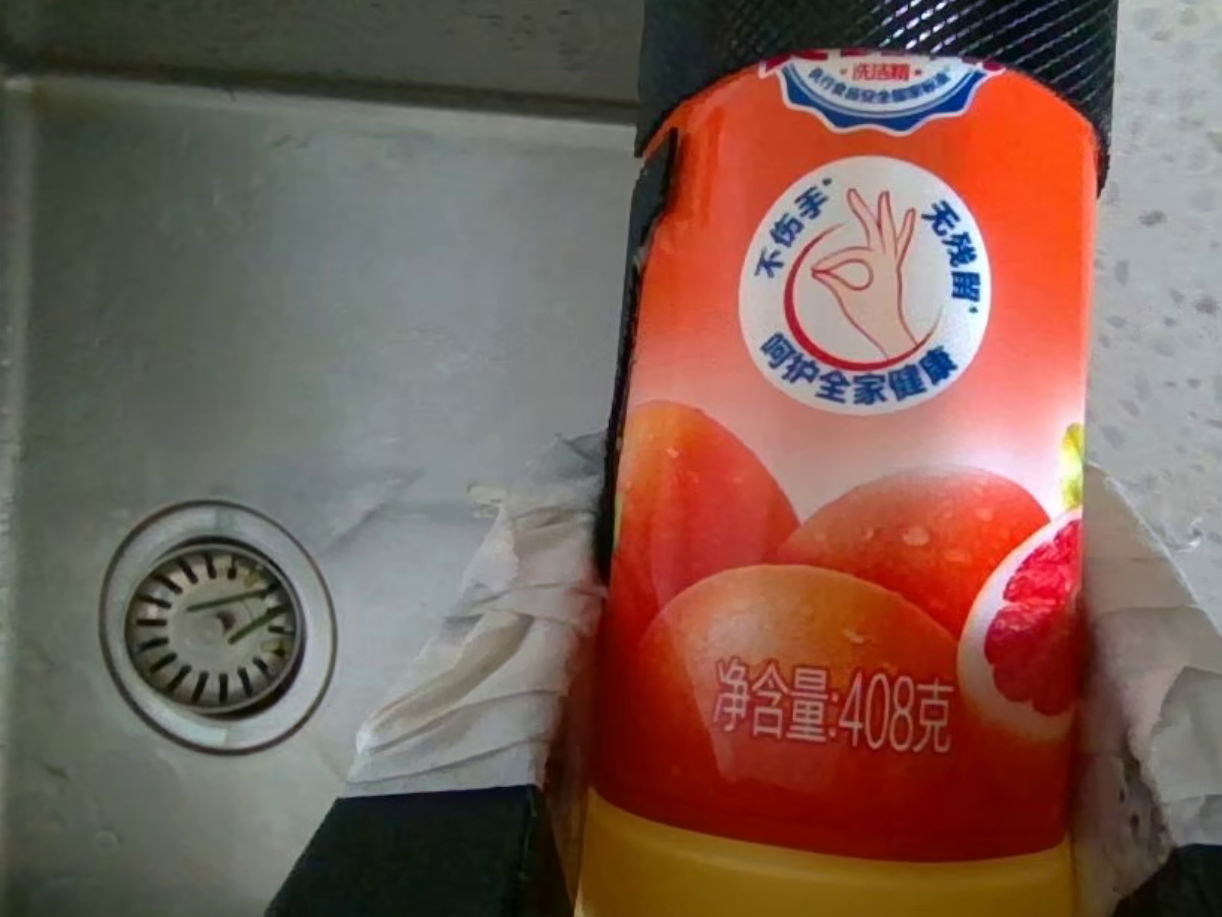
- To pick up the drain near [216, 605], how wide is it across? (Unit: metres) Roughly is fine. Leave out the unit.
= 0.11
